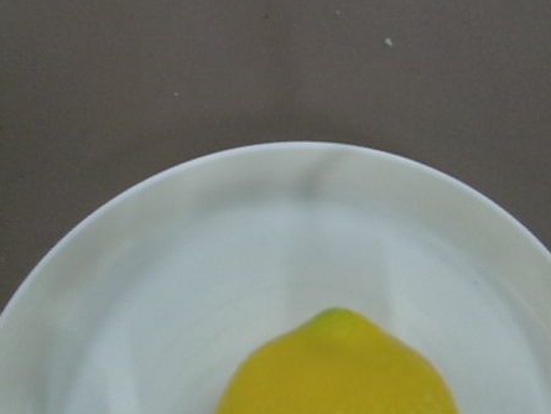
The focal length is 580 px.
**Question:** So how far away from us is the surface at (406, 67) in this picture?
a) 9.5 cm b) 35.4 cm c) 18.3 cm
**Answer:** c)

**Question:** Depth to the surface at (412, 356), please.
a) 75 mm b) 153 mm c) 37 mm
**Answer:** b)

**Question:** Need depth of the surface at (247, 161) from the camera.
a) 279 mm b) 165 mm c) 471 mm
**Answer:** b)

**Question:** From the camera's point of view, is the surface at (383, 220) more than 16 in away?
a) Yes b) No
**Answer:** b)

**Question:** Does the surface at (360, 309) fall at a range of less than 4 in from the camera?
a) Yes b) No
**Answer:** b)

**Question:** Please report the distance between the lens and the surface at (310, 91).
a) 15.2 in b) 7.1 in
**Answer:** b)

